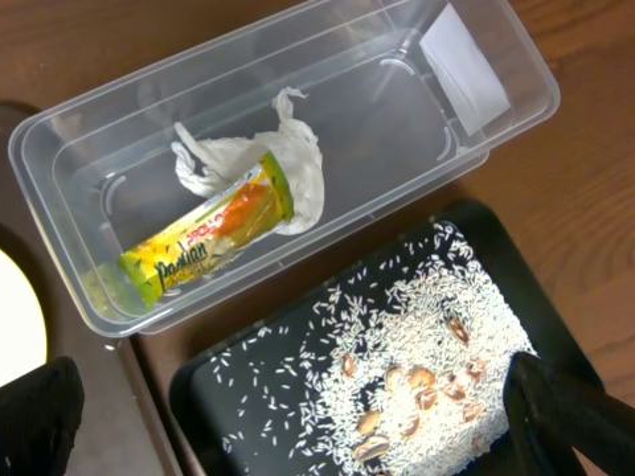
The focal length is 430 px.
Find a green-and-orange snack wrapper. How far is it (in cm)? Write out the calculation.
Location: (187, 251)
Edge pixels: (135, 286), (287, 179)
Size in pixels = √((287 − 135)² + (286 − 179)²) = 186 px
Actual size ≈ 13.2 cm
Distance = focal length × actual size ÷ size in pixels = 430 × 13.2 ÷ 186 = 30.5 cm
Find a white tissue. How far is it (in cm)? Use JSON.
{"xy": [225, 156], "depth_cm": 31.7}
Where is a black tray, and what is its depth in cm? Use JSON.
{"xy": [201, 405], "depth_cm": 31.5}
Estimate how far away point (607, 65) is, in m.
0.406
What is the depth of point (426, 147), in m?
0.368
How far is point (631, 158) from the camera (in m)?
0.390
